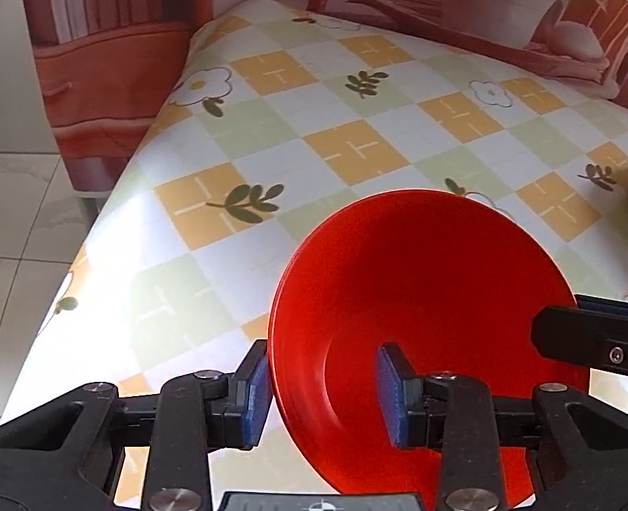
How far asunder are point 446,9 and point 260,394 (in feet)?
1.756

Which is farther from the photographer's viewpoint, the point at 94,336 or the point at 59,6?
the point at 59,6

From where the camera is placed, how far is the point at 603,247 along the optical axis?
0.336 meters

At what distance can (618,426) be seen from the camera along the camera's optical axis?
7.4cm

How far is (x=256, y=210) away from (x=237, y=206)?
13mm

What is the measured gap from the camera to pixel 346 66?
423 millimetres

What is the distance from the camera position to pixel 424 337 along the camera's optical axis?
19.8 centimetres

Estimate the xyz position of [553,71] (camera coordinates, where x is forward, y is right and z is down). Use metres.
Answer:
(0.564, 0.306, -0.232)

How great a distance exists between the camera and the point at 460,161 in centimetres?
36.6

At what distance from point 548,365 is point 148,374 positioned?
7.31 inches

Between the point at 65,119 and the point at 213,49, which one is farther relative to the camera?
the point at 65,119

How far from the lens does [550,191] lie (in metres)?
0.363

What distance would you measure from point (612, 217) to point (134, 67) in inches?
21.07

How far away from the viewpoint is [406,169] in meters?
0.352

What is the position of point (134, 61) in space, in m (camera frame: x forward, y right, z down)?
(0.547, -0.216, -0.230)

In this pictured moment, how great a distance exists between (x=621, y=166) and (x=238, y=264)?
35.6 centimetres

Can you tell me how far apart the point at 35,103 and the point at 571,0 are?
0.965 meters

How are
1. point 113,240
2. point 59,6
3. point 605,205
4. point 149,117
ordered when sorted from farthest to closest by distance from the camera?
point 149,117 > point 59,6 > point 605,205 > point 113,240

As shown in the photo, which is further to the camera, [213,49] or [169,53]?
[169,53]

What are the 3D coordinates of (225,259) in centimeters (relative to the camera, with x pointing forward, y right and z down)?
(28.7, -5.1, 0.3)

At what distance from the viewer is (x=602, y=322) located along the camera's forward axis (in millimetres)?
147

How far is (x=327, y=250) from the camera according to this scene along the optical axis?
0.178 metres

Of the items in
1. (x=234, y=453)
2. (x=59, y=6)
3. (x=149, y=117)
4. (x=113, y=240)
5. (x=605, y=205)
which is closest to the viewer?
(x=234, y=453)
